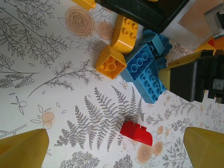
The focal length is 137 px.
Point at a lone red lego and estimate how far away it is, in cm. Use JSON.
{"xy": [136, 133], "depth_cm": 20.3}
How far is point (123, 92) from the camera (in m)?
0.227
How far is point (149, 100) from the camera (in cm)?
24.4
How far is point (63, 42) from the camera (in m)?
0.171
